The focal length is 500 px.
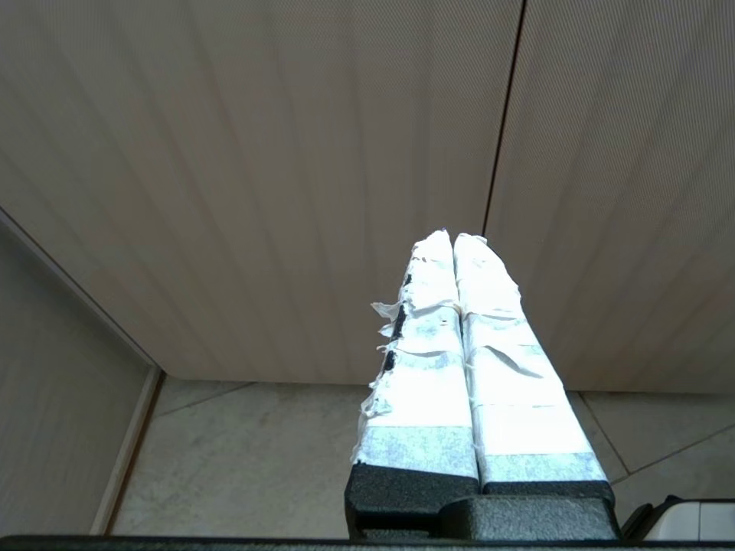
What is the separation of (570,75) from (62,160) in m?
0.367

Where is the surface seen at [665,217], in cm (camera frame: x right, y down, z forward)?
(24.3, -4.7, 38.5)

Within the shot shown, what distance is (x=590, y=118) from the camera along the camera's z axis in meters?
0.317

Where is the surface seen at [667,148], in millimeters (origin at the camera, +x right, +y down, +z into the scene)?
(209, -89, 329)

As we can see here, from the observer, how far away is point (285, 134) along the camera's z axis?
1.157 ft

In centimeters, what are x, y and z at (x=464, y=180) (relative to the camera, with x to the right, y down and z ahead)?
(7.4, -7.2, 37.3)

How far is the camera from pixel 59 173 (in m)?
0.405

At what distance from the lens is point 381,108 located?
32.7 cm

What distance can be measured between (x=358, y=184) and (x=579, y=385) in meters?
0.475

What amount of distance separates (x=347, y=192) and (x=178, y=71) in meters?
0.141

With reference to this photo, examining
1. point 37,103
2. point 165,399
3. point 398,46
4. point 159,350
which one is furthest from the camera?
point 165,399

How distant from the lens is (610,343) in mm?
567

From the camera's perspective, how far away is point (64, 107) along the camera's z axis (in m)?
0.351

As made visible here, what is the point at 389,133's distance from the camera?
34.4 cm

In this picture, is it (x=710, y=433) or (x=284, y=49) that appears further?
(x=710, y=433)

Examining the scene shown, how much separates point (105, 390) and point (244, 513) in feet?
0.793

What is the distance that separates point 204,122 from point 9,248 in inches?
11.87

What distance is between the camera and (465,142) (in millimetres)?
344

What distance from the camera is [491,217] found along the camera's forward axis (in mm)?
406

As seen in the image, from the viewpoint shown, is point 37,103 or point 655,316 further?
point 655,316

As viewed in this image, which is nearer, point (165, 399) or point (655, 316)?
point (655, 316)

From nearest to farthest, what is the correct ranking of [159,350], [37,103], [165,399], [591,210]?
[37,103] < [591,210] < [159,350] < [165,399]

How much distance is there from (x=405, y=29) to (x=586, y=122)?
0.135m
